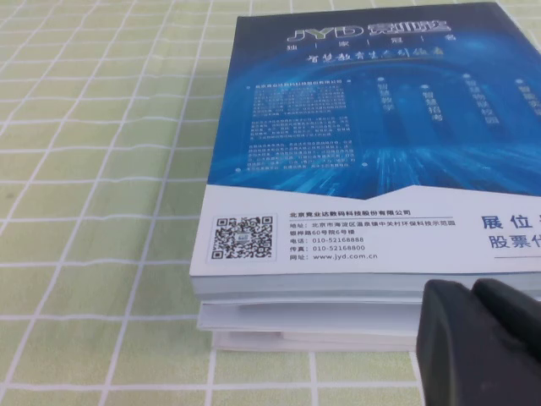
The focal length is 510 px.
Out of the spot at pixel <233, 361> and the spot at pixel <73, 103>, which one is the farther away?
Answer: spot at pixel <73, 103>
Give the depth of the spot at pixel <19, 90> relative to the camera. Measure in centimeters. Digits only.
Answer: 49.5
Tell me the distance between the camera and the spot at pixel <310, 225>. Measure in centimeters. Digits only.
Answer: 24.2
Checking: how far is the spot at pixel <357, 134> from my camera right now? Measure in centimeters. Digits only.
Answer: 29.6
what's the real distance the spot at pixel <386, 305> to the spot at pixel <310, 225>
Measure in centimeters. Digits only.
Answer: 5.4
